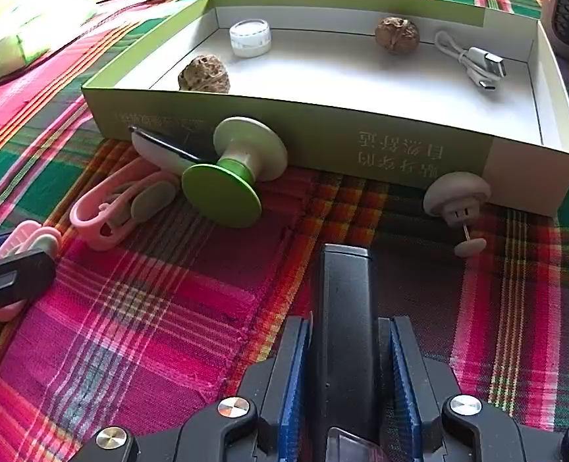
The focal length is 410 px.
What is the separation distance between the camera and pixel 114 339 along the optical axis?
139 millimetres

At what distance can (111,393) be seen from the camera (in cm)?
12.6

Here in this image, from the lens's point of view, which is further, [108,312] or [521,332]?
[108,312]

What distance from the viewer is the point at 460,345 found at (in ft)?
0.396

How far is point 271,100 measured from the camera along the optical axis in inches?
6.08

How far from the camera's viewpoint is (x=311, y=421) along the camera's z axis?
91mm

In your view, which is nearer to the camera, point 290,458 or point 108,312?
point 290,458

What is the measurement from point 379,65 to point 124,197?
0.167m

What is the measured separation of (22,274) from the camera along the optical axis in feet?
0.465

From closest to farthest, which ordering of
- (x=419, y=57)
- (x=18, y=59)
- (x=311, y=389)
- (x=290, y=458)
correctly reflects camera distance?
(x=290, y=458)
(x=311, y=389)
(x=419, y=57)
(x=18, y=59)

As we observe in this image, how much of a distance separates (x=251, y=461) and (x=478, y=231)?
0.123 m

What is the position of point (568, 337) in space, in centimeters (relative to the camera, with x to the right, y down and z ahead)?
(9.8, 3.8, 11.3)

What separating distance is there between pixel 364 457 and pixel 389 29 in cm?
22.8

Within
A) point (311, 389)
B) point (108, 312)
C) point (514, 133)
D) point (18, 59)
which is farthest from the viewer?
point (18, 59)

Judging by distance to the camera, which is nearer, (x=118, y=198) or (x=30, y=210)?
(x=118, y=198)

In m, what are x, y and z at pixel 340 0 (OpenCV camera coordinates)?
(0.034, -0.158, 0.246)

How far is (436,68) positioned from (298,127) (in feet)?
0.402

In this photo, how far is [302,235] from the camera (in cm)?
15.8

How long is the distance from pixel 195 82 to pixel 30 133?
0.485ft

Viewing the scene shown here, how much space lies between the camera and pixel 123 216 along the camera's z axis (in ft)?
0.536

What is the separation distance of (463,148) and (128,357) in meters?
0.145

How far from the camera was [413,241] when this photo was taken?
0.149m

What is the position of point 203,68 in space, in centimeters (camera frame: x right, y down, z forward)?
(-4.5, -8.5, 19.9)
